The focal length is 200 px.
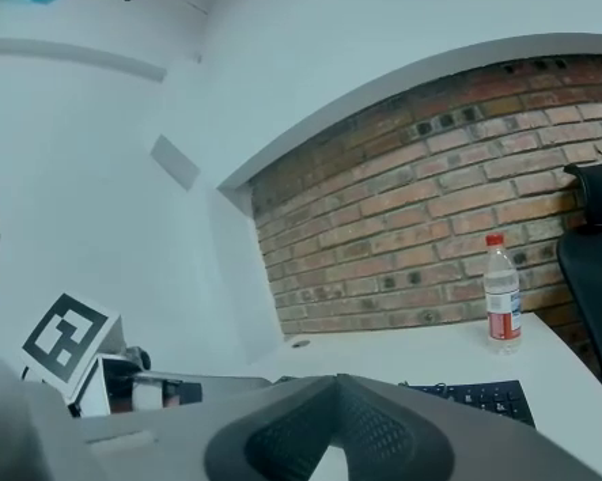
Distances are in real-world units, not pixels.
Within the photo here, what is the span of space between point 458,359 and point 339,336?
423 millimetres

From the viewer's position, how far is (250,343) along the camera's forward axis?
0.766m

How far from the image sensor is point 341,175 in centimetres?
69.7

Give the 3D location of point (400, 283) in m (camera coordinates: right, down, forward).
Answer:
(0.297, 0.124, 0.560)

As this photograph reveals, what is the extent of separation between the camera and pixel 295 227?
2.688ft

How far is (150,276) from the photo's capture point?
713 millimetres

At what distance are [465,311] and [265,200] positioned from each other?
86.4 centimetres

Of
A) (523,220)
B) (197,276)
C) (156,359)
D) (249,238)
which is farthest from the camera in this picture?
(249,238)

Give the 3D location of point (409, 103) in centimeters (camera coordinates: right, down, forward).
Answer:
(31.9, -44.9, 55.2)

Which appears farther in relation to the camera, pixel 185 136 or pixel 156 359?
pixel 185 136

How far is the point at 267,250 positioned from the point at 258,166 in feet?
1.152

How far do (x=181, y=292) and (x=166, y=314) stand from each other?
102 mm

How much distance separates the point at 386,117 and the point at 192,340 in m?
1.051

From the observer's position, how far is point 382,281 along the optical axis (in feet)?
1.954

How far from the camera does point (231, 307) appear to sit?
77.6cm

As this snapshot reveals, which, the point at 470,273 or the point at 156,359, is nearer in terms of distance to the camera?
the point at 470,273

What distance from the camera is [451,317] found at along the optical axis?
0.455 metres

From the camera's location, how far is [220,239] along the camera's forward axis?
33.43 inches

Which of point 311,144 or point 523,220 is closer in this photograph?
point 523,220

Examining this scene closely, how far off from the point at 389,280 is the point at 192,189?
2.990 feet

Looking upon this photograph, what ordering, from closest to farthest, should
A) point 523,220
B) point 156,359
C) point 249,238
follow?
point 523,220 → point 156,359 → point 249,238

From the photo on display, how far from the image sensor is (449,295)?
467mm

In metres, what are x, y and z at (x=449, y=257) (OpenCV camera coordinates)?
(0.406, 0.034, 0.476)
